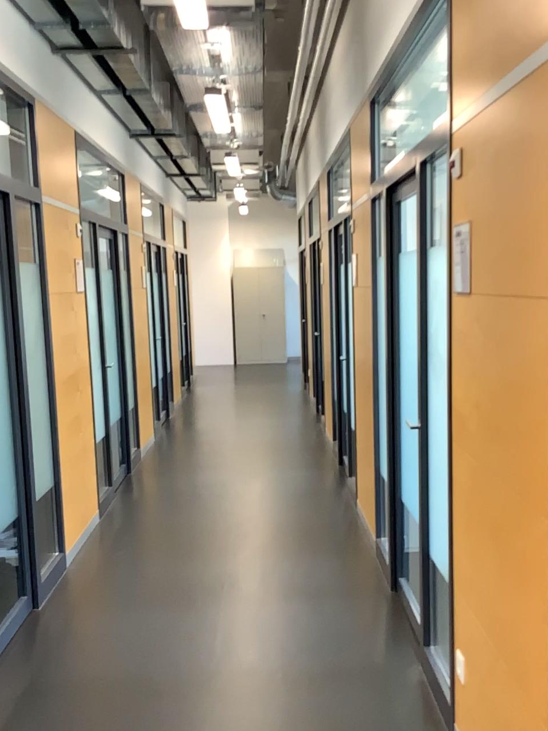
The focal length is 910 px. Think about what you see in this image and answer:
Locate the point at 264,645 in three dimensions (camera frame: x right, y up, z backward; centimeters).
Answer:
(-4, -125, -403)

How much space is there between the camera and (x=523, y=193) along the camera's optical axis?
214cm

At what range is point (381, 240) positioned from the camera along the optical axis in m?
4.63

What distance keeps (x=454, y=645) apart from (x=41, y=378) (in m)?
2.66

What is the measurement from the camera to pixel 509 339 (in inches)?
90.8

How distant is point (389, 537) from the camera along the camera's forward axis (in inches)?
190

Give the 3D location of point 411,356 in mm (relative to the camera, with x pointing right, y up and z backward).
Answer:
(659, 42, -4355)

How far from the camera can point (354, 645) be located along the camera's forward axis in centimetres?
402

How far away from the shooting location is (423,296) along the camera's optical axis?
417cm

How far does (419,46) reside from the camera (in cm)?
383

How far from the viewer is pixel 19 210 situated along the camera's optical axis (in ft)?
14.8

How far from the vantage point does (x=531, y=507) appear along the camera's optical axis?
2123 millimetres

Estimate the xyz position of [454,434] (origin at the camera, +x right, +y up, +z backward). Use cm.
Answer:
(58, -22, -290)
